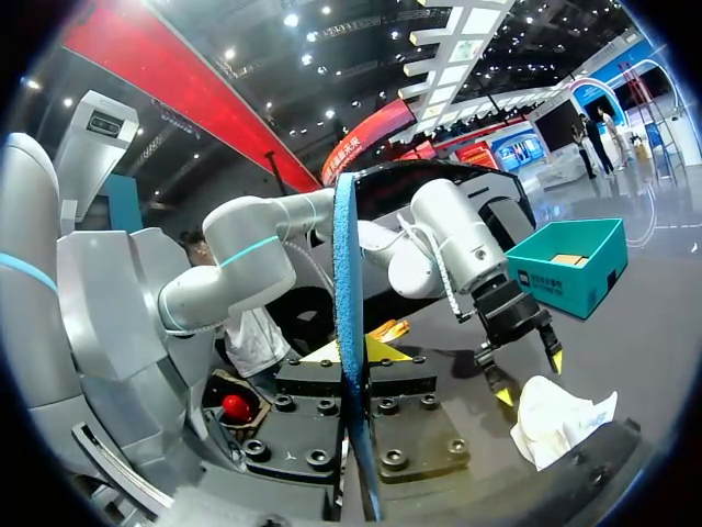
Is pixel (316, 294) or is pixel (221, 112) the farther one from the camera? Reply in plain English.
My answer is pixel (221, 112).
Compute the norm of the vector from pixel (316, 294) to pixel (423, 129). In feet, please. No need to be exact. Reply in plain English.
Straight line: 23 feet.
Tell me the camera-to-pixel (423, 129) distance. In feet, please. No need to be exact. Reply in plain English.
22 feet from the camera.
